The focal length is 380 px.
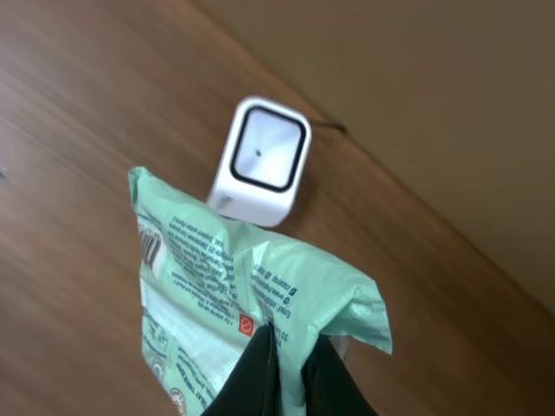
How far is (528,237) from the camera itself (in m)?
0.50

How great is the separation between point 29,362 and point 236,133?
28.6 centimetres

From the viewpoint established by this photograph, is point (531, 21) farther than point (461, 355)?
No

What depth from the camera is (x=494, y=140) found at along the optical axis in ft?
1.36

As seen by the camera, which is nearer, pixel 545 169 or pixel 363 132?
pixel 545 169

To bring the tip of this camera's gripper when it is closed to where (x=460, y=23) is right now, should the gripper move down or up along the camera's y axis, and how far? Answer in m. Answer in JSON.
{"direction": "up", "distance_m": 0.208}

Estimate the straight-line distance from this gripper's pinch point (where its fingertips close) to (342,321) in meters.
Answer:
0.01

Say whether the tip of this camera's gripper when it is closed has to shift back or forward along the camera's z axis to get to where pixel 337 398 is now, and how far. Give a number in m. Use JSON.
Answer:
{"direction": "back", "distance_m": 0.036}

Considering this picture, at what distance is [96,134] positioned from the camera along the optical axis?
416 millimetres

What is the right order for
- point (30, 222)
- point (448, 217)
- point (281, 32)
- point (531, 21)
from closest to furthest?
point (531, 21), point (30, 222), point (281, 32), point (448, 217)

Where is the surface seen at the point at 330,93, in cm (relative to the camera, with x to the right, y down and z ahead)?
(7.2, -15.5, 50.3)

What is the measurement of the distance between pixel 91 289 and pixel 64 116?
18.9cm

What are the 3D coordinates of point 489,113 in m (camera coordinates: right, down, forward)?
(0.229, -0.102, 0.394)

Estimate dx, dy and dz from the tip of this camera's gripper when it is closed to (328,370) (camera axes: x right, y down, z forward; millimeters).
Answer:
(6, -5, -26)

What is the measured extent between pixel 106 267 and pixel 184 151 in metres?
0.15

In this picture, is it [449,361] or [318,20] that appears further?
[449,361]

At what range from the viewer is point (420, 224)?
547 mm

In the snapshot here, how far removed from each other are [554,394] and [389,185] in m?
0.41

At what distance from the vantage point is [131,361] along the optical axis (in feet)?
1.21

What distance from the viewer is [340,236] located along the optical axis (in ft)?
1.62

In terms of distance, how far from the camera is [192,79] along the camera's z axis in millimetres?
477

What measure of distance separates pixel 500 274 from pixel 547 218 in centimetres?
15.4

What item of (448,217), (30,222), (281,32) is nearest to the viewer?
(30,222)

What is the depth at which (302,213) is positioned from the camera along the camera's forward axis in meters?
0.48

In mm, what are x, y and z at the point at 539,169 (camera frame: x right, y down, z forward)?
(297, -44, 410)

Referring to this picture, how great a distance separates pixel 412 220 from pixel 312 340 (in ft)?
1.64

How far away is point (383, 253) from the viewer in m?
0.51
